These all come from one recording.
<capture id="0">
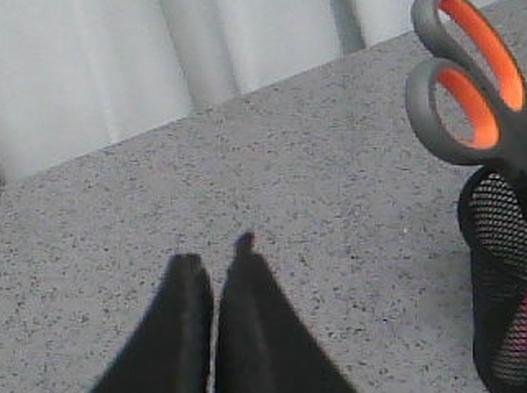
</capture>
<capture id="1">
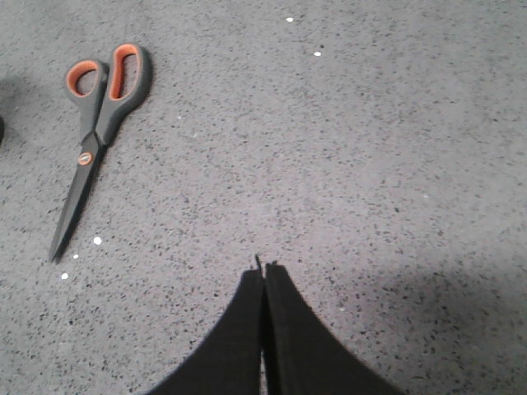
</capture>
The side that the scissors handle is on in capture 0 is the right.
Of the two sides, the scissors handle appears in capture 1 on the left.
